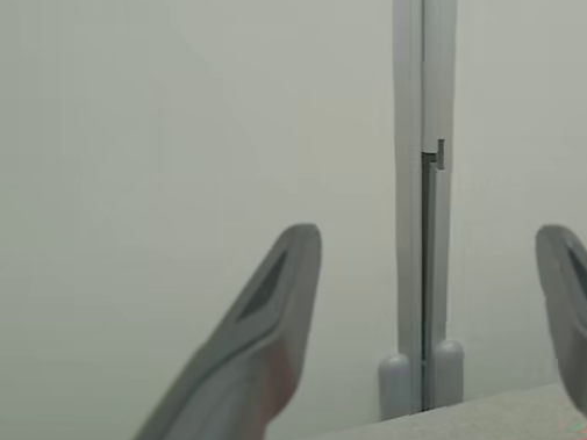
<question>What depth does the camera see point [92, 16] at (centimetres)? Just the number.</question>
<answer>54.1</answer>
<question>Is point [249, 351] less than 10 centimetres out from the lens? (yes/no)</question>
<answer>yes</answer>
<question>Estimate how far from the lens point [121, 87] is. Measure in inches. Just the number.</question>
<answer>22.0</answer>
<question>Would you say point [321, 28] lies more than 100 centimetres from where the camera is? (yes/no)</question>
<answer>no</answer>
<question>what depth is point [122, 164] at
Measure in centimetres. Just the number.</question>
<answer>58.0</answer>
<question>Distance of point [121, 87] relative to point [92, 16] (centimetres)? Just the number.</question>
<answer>6.3</answer>
